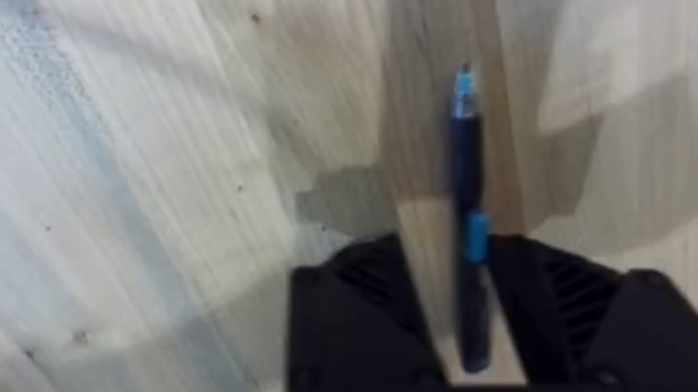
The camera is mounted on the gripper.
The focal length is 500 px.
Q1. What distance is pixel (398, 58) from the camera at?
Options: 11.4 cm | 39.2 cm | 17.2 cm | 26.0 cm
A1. 17.2 cm

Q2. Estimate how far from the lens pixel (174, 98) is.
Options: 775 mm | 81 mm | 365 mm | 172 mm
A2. 172 mm

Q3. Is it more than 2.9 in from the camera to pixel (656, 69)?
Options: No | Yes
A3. Yes

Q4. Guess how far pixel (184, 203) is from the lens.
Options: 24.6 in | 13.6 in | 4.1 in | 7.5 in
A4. 7.5 in

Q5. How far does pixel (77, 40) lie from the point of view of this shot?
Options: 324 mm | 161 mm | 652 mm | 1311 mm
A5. 161 mm

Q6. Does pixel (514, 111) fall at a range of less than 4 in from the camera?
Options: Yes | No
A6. No

